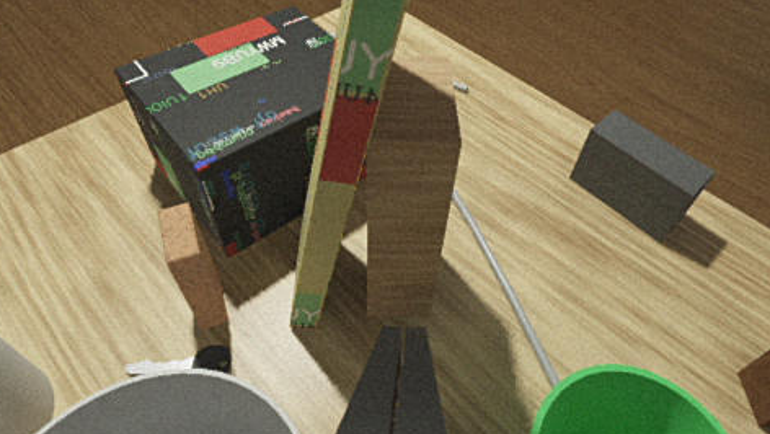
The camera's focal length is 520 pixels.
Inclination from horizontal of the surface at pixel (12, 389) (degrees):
90
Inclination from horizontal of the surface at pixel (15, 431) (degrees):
90
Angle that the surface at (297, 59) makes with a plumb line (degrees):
90
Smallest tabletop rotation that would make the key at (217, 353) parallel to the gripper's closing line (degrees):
6
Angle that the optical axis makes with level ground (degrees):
53
